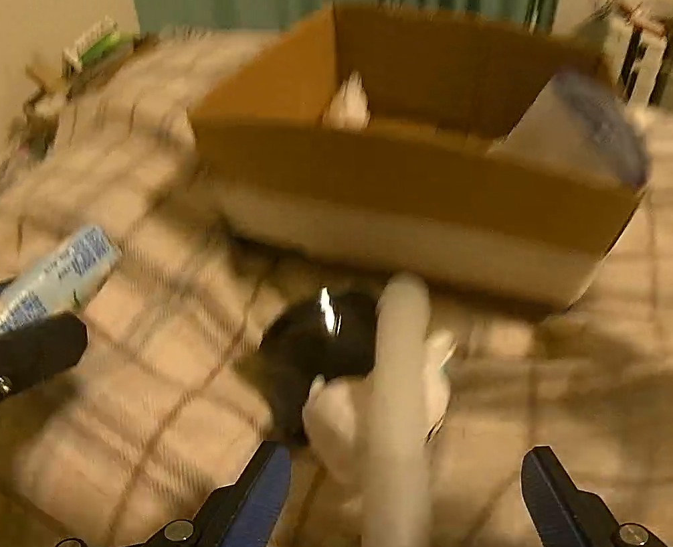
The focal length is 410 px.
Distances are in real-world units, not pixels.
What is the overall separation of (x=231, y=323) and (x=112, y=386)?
8.4 centimetres

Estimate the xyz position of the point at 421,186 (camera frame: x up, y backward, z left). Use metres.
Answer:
(0.038, -0.174, -0.036)

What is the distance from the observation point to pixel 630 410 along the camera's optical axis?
0.122 metres

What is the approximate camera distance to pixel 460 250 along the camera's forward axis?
19.5cm

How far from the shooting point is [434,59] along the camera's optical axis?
296 mm

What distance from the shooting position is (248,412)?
19.0 centimetres

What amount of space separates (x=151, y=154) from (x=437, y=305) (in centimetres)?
23.8

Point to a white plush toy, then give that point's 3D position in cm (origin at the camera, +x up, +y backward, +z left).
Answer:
(394, 420), at (-4.9, -13.1, -1.9)

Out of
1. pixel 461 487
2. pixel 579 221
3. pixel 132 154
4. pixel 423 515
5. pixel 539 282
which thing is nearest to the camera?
pixel 423 515

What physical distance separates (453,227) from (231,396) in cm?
13.5

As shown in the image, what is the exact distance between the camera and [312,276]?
0.255m

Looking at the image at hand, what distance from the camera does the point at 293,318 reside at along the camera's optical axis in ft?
0.621

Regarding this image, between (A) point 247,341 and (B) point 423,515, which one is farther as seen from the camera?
(A) point 247,341

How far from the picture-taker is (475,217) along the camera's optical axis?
176 mm

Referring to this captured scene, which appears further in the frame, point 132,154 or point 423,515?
point 132,154

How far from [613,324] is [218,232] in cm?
24.2

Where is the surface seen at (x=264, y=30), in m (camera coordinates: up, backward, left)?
(0.849, -1.248, 0.281)

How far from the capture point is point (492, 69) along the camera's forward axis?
0.923ft
